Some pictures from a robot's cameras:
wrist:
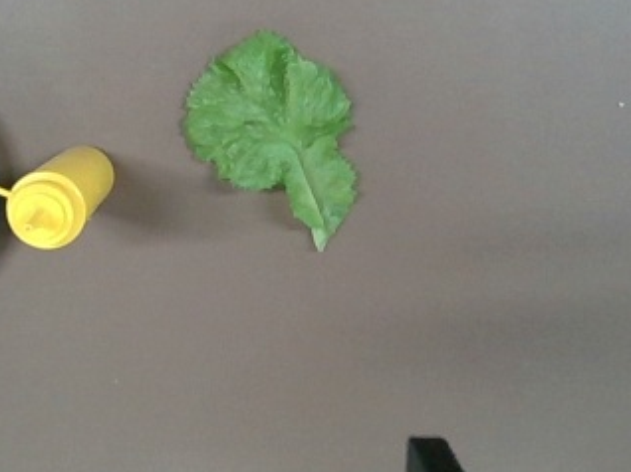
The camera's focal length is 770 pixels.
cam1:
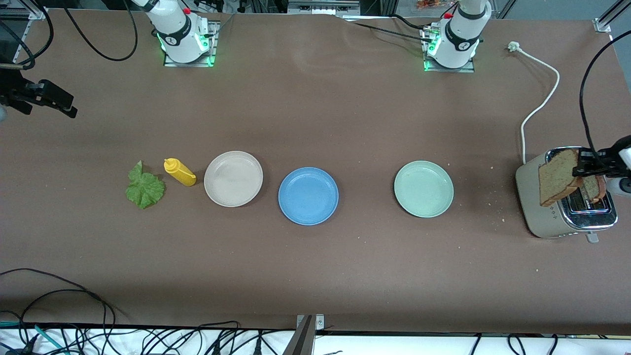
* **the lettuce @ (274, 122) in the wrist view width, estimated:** 14.3 cm
